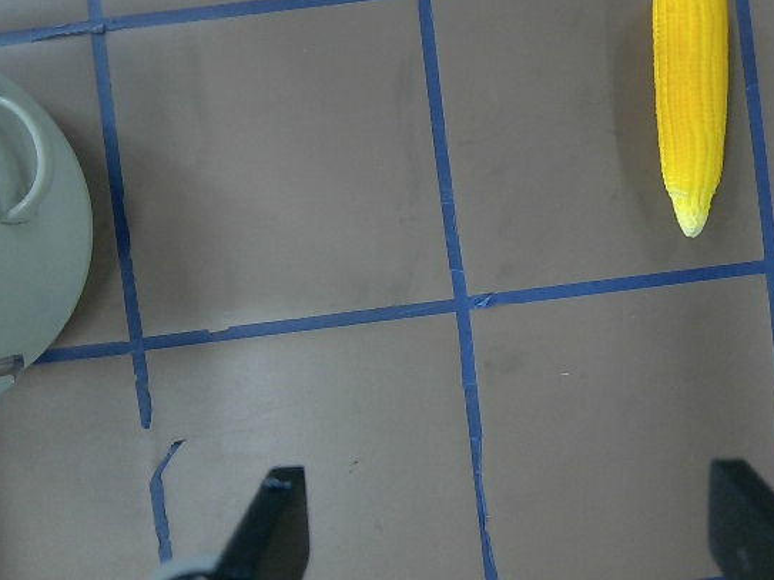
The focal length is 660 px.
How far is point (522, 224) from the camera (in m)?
0.494
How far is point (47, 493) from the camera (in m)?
0.496
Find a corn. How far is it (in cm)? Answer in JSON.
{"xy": [690, 3], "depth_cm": 44.7}
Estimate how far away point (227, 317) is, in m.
0.494
